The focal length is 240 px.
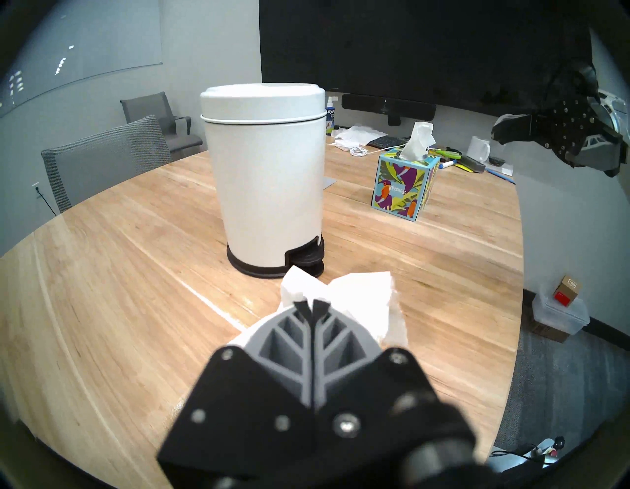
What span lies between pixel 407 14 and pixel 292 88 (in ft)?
3.477

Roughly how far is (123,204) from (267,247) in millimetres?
512

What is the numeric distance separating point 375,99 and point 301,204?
1.025m

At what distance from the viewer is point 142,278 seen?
375 mm

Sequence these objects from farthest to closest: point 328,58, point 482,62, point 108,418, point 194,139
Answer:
1. point 194,139
2. point 328,58
3. point 482,62
4. point 108,418

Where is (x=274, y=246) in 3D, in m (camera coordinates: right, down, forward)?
(-0.059, 0.005, 0.361)

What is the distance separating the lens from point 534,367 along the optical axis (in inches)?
37.29

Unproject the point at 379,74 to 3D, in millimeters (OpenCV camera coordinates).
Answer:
(305, -780, 1027)

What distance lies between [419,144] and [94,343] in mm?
643

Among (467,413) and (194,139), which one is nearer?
(467,413)

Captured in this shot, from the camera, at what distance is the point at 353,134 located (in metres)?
1.147

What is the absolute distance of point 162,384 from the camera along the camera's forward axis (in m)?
0.246

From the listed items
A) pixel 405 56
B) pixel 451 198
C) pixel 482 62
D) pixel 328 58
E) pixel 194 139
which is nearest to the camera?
pixel 451 198

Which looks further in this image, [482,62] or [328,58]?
[328,58]

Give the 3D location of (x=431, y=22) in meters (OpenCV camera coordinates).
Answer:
(0.485, -0.905, 0.793)

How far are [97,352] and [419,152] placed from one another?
64.4cm

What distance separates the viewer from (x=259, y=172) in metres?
0.290

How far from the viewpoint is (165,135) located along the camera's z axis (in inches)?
83.98

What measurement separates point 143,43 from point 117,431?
9.322 ft

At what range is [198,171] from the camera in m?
0.772

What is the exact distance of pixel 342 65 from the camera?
3.570 ft

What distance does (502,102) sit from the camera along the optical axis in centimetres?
81.0

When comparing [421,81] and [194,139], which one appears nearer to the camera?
[421,81]
